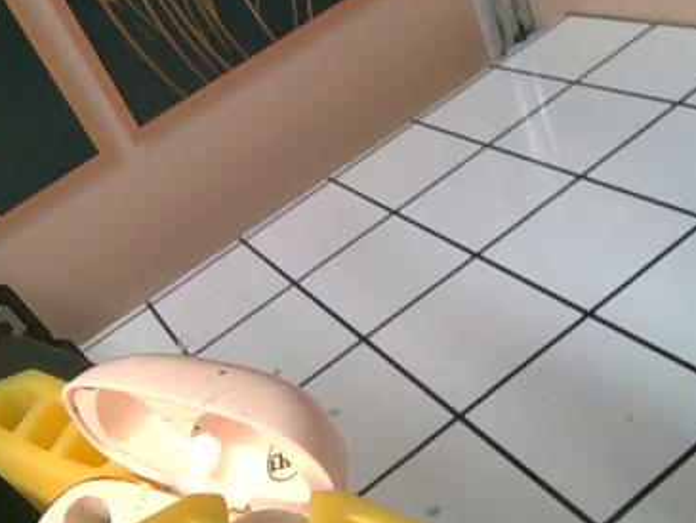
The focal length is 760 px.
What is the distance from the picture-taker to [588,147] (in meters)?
0.592

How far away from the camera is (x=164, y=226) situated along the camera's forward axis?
0.710 meters

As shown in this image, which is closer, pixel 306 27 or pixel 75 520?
pixel 75 520

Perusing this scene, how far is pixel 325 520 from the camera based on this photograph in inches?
3.22

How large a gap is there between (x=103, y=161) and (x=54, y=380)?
549 millimetres

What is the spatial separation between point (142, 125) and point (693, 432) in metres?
0.499

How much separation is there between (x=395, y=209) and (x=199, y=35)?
242 millimetres

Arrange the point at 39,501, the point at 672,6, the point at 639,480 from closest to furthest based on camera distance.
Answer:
the point at 39,501
the point at 639,480
the point at 672,6

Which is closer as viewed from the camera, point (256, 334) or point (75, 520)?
point (75, 520)

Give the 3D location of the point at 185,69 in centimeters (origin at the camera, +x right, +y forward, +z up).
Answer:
(-14.8, 67.5, 17.5)

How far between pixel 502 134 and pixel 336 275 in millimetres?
193

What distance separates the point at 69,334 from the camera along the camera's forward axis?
69.1 cm

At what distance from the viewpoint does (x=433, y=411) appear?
17.53 inches

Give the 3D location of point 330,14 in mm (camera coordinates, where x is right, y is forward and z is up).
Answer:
(-18, 734, 240)

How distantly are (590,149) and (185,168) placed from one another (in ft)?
1.158

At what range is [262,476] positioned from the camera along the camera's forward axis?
115 mm

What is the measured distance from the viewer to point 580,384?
1.398 feet

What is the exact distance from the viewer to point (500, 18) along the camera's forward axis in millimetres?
822

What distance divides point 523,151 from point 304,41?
245 mm

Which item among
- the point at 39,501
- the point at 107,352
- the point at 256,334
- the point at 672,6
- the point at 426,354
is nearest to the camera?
the point at 39,501

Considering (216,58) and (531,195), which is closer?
(531,195)

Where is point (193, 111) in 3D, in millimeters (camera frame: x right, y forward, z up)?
(-144, 691, 140)

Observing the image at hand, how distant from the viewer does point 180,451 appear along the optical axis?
0.121 metres
